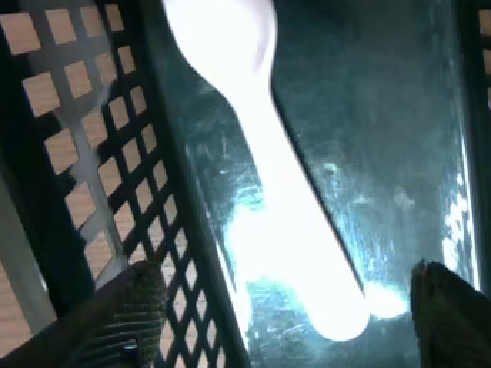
Q1. How far would my fingertips travel in a straight line to get to the white spoon located at <217, 2> (mm)? Number only.
A1. 88

